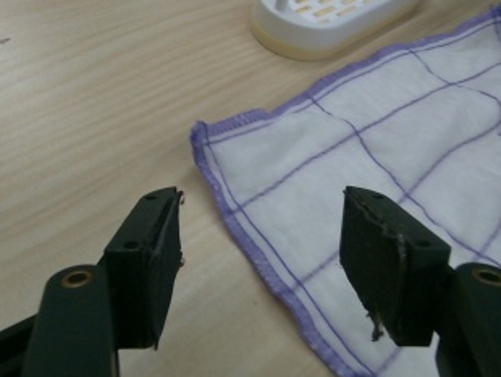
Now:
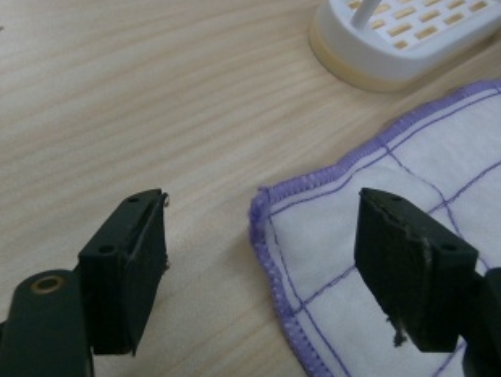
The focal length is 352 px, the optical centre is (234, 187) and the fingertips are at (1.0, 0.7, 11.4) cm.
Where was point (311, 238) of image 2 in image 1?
[244, 160]
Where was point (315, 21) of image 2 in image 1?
[253, 12]
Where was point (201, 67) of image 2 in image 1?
[162, 54]
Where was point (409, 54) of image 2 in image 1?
[327, 25]
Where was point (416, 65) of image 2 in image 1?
[335, 35]
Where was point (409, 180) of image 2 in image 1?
[329, 119]
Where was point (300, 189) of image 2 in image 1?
[234, 126]
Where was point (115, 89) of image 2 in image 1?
[95, 75]
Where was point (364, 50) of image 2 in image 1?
[288, 27]
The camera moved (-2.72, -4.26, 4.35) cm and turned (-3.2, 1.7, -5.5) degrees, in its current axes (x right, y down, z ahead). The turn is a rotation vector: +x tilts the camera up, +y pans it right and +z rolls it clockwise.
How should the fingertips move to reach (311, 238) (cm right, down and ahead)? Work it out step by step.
In image 1: (244, 160)
Lens distortion: small
With the camera's turn undone = (244, 160) rotated by (3.2, -1.7, 5.5) degrees = (237, 141)
Disparity in y = 141 - 238 = -97 px
Pixels from centre = 141 - 187 = -46 px
Depth = (focal length * move down - pixels from centre * move ahead) / disparity = (352 * (-4.26) - (-46) * 4.35) / (-97) = (-1499.52 - (-200.1)) / (-97) = -1299.42 / (-97) = 13.4 cm
Right of the camera = (x - centre x) * depth / focal length = (311 - 234) * 13.4 / 352 = 2.9 cm
Down from the camera = (y - centre y) * depth / focal length = (238 - 187) * 13.4 / 352 = 1.9 cm
From the fingertips = (right, down, depth) - fingertips = (2.9, 1.9, 13.4) - (1.0, 0.7, 11.4) = (1.9, 1.2, 2.0) cm
Between the fingers? no
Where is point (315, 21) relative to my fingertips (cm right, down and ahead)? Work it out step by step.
In image 1: (253, 12)
Lens distortion: small
With the camera's turn undone = (253, 12) rotated by (3.2, -1.7, 5.5) degrees = (261, -11)
Disparity in x = 261 - 315 = -54 px
Pixels from centre = 261 - 234 = 27 px
Depth = (focal length * move right - pixels from centre * move ahead) / disparity = (352 * (-2.72) - 27 * 4.35) / (-54) = (-957.44 - 117.45) / (-54) = -1074.89 / (-54) = 19.9 cm
Right of the camera = (x - centre x) * depth / focal length = (315 - 234) * 19.9 / 352 = 4.6 cm
Down from the camera = (y - centre y) * depth / focal length = (21 - 187) * 19.9 / 352 = -9.4 cm
From the fingertips = (right, down, depth) - fingertips = (4.6, -9.4, 19.9) - (1.0, 0.7, 11.4) = (3.6, -10.1, 8.5) cm
Between the fingers? no
